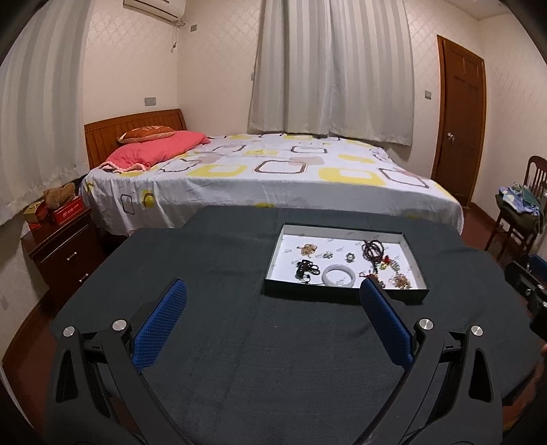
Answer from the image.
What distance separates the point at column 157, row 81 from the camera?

~61.0 in

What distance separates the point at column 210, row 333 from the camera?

~11.8 in

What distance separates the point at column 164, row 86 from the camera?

~66.2 in

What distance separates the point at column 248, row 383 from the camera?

~8.9 in

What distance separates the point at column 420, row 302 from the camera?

~12.7 in

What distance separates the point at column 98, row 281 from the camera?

~14.4 in

